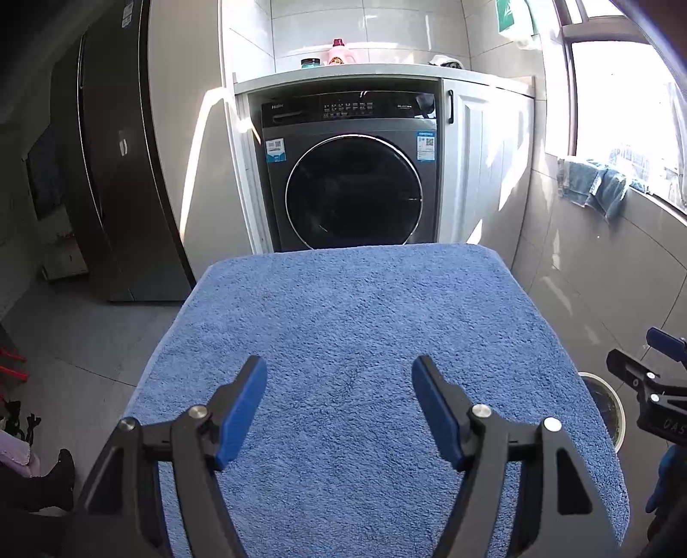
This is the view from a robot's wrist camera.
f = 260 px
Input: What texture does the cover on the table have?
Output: It has a soft, fuzzy texture like terry cloth.
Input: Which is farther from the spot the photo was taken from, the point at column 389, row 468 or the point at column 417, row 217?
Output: the point at column 417, row 217
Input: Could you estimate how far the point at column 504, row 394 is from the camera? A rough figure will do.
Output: roughly 9 inches
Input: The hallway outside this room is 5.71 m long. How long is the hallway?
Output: 5.71 m
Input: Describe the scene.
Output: Black gripper fingers with blue pads reach over a surface covered in blue fabric, with nothing lying on it between them. Behind it, a dark front-loading washing machine sits under a counter beside a white cabinet door. A tall dark appliance stands on the left, and a bright window is on the right.
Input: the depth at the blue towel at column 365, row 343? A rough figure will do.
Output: roughly 13 inches
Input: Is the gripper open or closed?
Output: Open, with its fingers apart.
